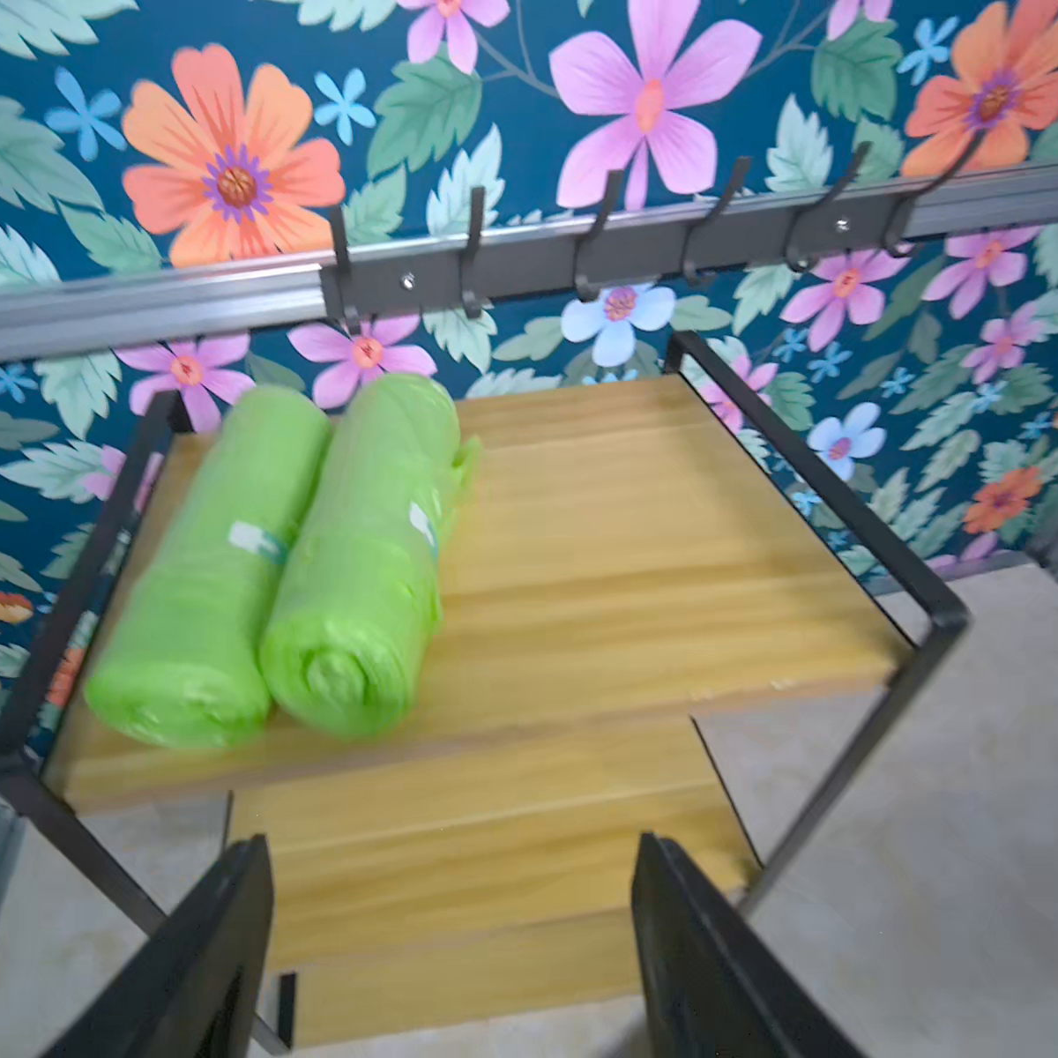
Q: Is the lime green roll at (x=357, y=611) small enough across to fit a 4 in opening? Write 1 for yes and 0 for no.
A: 1
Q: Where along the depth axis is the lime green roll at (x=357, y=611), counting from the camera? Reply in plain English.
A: Relative to the camera, the lime green roll at (x=357, y=611) sits at a depth of 16.3 cm.
